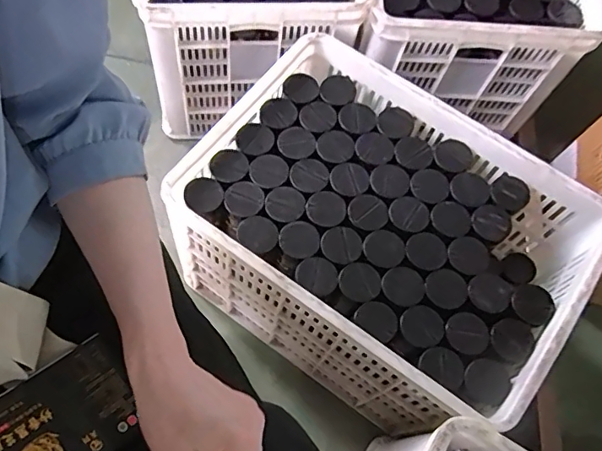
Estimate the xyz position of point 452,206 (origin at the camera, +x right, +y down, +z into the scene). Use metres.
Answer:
(0.237, -0.024, 0.835)

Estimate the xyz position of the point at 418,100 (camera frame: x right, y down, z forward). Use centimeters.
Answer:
(18.9, -20.1, 88.9)

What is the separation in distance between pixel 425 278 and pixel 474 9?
563 mm

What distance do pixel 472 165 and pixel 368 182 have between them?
187 mm

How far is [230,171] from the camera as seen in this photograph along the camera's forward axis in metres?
0.806

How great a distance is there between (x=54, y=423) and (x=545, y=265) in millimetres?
864

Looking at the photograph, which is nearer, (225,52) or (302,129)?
(302,129)

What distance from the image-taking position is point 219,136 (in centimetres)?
80.7

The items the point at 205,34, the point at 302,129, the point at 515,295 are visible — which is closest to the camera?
the point at 515,295

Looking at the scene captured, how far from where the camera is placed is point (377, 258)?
0.765 metres

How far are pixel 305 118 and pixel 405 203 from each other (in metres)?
0.222

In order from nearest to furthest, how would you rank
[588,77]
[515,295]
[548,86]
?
[515,295]
[548,86]
[588,77]

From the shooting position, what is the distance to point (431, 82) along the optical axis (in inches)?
42.07

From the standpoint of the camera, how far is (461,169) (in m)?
0.866

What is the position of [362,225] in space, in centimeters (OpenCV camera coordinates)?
(9.2, 0.4, 79.3)

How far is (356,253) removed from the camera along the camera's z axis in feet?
2.521

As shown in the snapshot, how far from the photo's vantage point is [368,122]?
89.2 centimetres

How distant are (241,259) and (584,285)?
49.3cm

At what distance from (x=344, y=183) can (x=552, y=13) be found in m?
0.543

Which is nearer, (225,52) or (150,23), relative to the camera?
(150,23)

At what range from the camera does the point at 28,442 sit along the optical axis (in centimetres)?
35.8

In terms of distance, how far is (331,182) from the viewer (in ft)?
2.705

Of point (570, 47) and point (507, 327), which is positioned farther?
point (570, 47)
